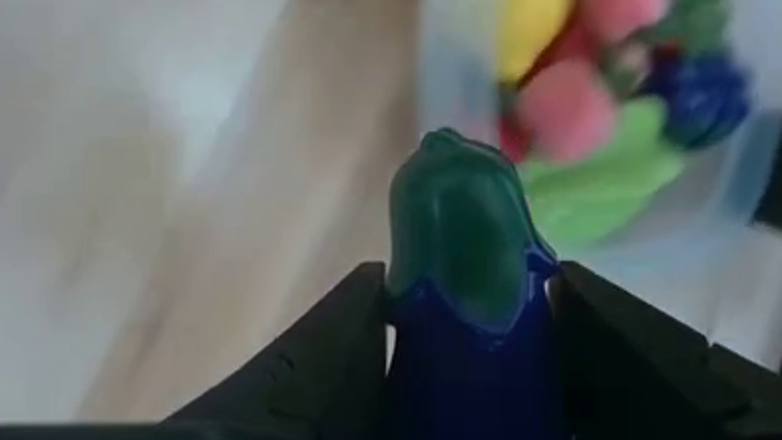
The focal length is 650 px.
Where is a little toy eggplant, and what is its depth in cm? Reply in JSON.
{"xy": [697, 82], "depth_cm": 21.9}
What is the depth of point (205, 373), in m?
0.199
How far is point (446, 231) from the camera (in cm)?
8.5
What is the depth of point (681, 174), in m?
0.257
